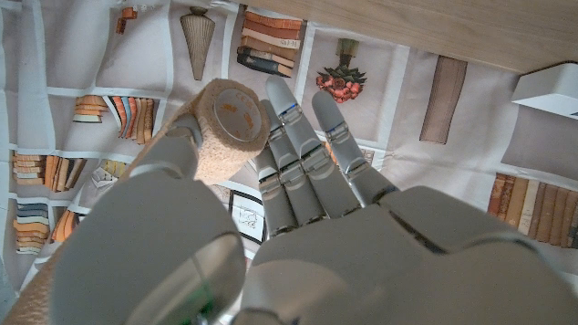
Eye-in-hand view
Q: The spot at pixel (441, 78) — depth? (in m) Roughly is fine.
A: 0.40
Q: Pick the nearer of the spot at pixel (126, 72) and the tan wrap roll @ (225, 127).
A: tan wrap roll @ (225, 127)
Q: What's the as-the-crow-flies distance from the spot at pixel (126, 72) to the tan wrap roll @ (225, 127)? (in m) Roughly is fine.
A: 0.57
